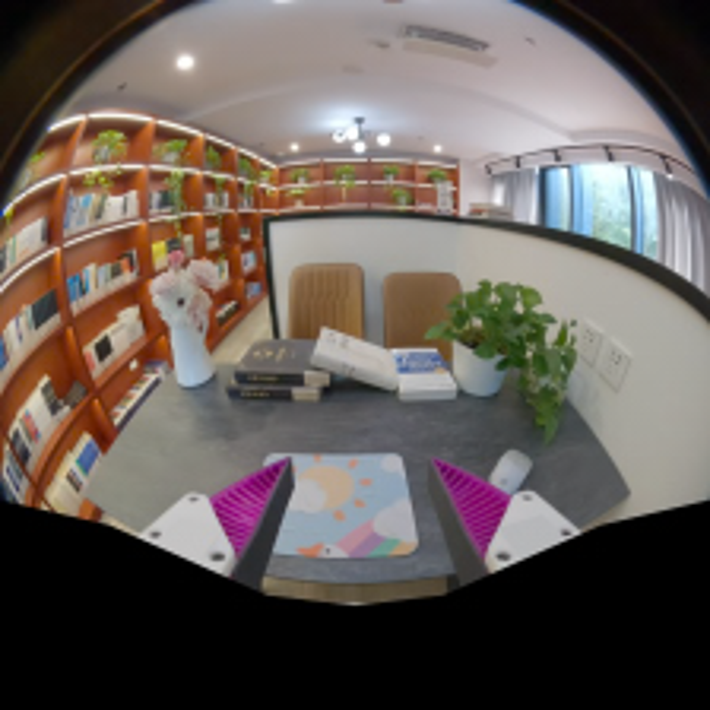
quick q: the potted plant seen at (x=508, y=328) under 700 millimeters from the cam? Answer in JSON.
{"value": true}
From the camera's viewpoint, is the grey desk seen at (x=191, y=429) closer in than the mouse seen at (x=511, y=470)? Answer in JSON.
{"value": false}
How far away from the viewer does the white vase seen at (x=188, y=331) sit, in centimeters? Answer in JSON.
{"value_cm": 63.0}
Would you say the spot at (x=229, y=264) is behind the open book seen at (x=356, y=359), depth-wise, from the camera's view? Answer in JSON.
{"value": true}
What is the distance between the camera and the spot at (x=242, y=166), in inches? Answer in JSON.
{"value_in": 108.0}
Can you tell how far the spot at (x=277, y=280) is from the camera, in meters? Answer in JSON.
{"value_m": 1.607}
